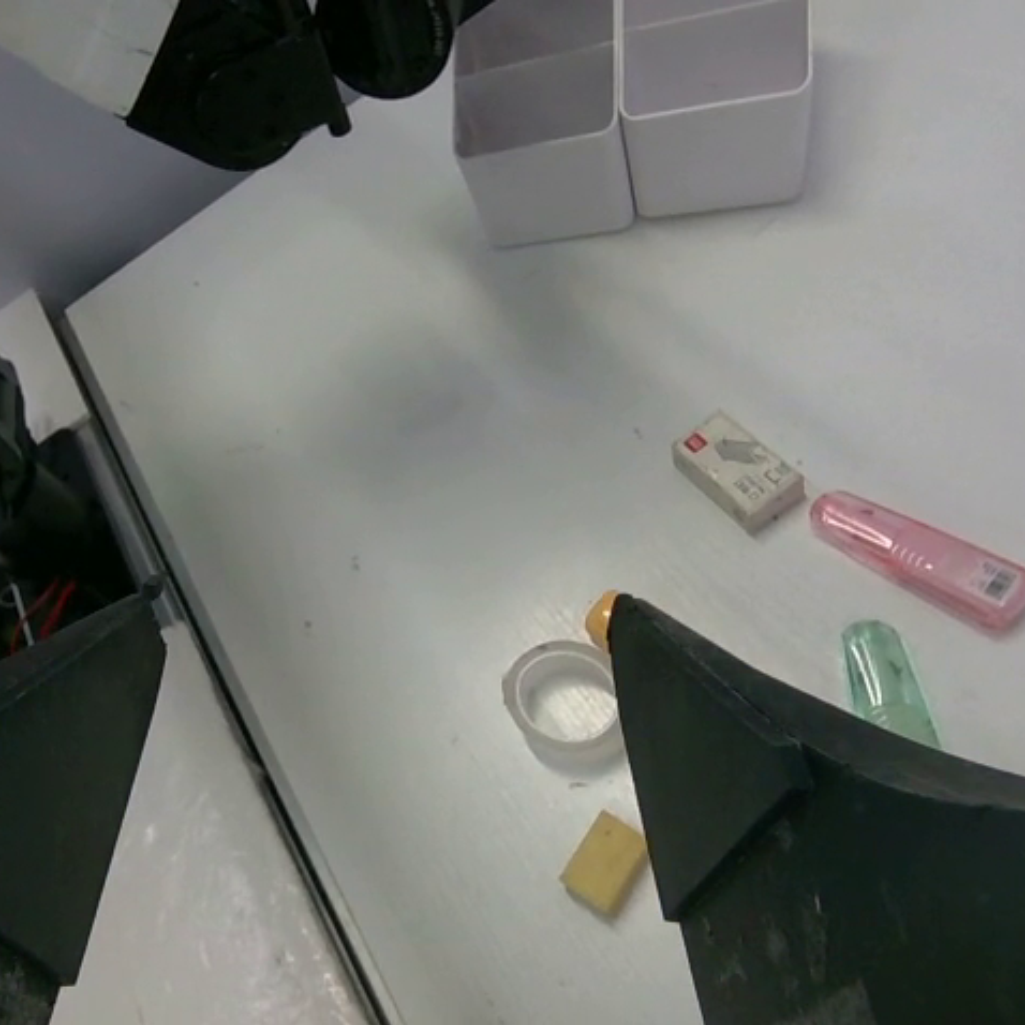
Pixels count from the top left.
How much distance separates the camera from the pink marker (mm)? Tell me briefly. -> About 323 millimetres.
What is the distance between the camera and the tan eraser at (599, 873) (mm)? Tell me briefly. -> 316 millimetres.
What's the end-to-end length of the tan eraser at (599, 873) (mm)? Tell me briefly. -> Best guess, 33 millimetres.
